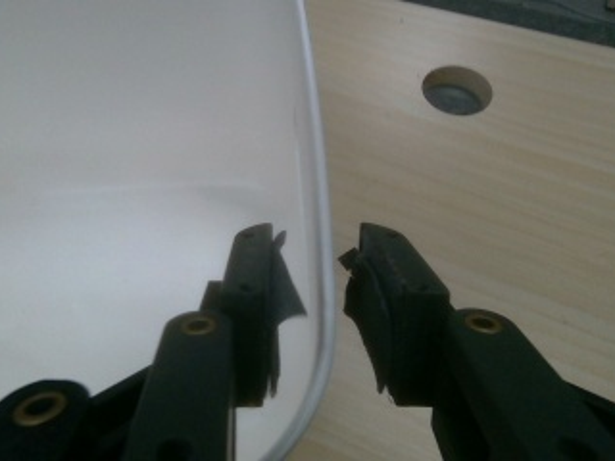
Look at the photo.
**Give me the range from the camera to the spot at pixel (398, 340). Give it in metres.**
0.076 metres

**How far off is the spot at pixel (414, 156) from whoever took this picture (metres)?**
0.283 metres

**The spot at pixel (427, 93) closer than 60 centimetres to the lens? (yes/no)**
yes

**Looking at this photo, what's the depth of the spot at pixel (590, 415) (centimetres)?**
5.4 centimetres

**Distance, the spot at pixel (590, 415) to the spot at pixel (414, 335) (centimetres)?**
2.7 centimetres

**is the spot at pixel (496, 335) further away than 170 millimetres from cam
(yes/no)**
no

